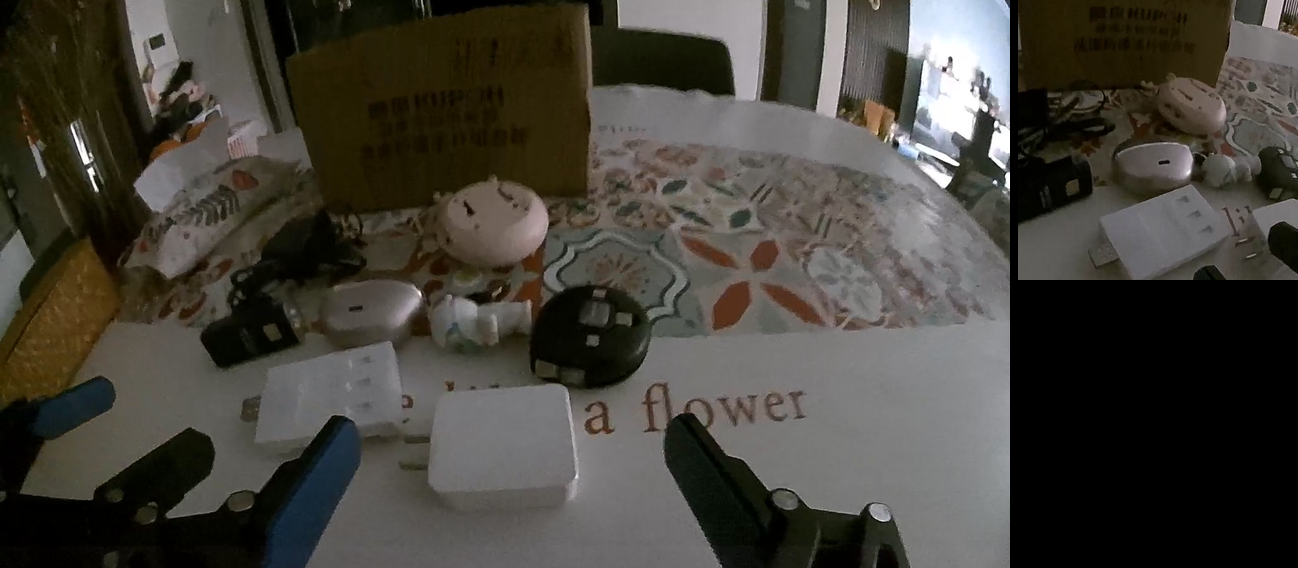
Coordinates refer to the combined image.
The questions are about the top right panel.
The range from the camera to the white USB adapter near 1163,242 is 0.16 meters.
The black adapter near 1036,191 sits 0.17 meters from the camera.
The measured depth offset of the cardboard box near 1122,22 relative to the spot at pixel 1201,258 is 0.09 meters.
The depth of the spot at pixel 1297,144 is 0.32 meters.
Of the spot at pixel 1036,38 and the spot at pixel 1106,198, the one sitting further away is the spot at pixel 1036,38.
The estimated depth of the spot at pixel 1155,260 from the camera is 0.15 meters.
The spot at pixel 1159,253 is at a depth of 0.16 meters.
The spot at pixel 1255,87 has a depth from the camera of 0.42 meters.
